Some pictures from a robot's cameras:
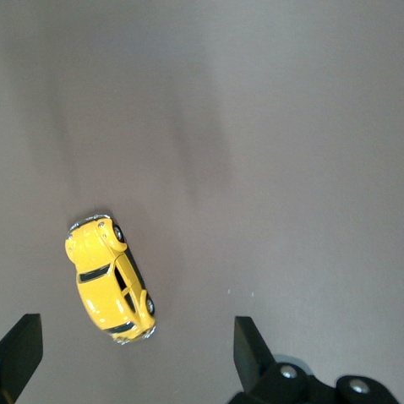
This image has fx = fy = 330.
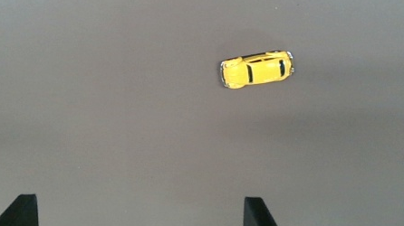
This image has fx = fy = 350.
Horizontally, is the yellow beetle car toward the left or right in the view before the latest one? left
